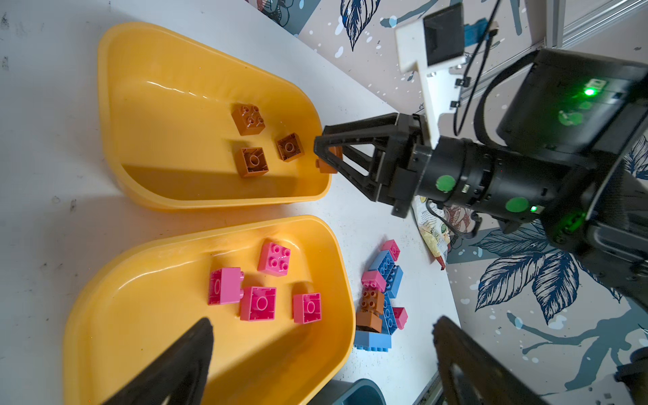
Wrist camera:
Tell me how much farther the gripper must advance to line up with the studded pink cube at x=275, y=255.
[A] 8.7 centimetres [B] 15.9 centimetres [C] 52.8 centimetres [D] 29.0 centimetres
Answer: [B]
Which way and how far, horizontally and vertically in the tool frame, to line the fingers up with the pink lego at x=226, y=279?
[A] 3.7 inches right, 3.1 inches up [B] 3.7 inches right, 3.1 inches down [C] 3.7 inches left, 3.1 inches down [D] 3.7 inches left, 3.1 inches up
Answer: [C]
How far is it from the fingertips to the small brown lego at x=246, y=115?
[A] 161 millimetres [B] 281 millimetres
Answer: [B]
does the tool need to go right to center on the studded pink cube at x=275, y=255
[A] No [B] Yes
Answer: [A]
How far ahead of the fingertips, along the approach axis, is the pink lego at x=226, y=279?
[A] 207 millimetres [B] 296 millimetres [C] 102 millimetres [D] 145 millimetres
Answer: [C]
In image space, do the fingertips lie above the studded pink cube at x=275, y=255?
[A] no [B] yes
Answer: [A]
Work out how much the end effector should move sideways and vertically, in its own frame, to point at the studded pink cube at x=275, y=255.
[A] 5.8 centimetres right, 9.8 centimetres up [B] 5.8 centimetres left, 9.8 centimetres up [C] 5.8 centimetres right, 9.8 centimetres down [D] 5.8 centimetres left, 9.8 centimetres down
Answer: [D]
